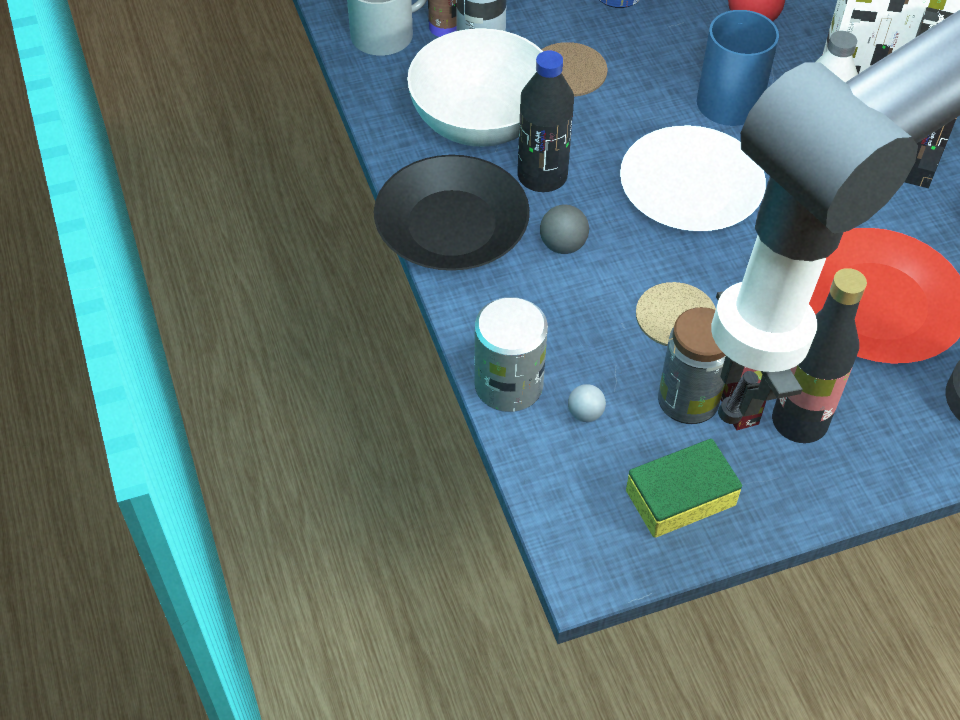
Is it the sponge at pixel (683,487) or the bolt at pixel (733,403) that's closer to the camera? Should be the bolt.
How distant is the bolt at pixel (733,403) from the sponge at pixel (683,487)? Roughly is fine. About 1 foot, straight-line.
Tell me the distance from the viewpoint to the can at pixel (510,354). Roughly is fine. About 4 feet from the camera.
